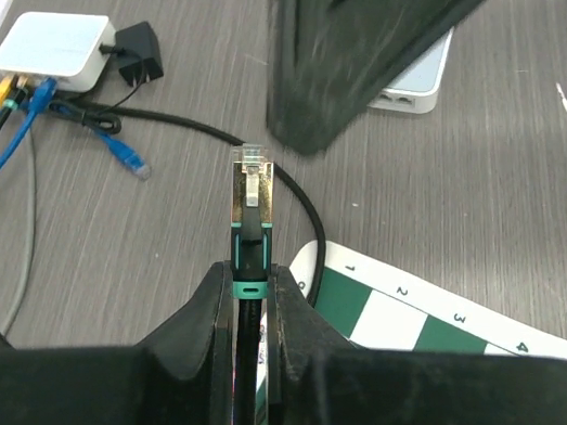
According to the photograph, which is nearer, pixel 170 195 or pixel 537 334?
pixel 537 334

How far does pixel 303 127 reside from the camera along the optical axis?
11.3cm

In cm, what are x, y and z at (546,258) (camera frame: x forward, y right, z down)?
(30.0, 16.4, 2.9)

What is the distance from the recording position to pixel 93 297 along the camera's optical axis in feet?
1.144

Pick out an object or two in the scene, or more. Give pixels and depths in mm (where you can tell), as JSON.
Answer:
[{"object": "chessboard mat", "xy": [447, 325], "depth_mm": 293}, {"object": "blue cables", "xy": [108, 143]}, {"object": "plug", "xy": [249, 190], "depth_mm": 131}]

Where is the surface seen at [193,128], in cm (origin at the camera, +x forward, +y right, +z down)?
(39.7, -7.7, -7.2)

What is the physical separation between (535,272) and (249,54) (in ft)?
0.933

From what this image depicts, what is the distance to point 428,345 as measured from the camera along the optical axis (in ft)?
0.952

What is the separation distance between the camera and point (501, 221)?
0.315 meters

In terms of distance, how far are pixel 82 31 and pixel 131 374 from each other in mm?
456

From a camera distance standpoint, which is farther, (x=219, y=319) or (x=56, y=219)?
(x=56, y=219)

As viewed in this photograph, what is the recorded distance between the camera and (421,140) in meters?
0.351

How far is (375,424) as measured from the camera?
0.103 ft

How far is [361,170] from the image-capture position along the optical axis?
350 mm

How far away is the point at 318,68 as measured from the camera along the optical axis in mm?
110

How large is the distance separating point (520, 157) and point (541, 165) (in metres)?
0.014

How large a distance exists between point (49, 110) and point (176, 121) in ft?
0.397
